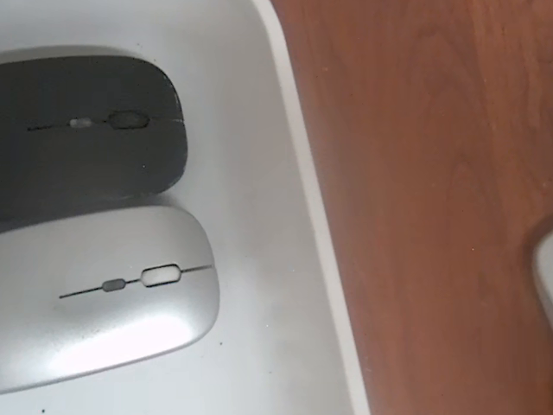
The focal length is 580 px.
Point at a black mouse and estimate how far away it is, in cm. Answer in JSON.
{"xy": [43, 137], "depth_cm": 22.2}
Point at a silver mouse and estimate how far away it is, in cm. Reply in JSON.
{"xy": [72, 296], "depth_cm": 21.3}
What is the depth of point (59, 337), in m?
0.212
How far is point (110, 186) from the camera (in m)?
0.227
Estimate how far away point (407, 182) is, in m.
0.277
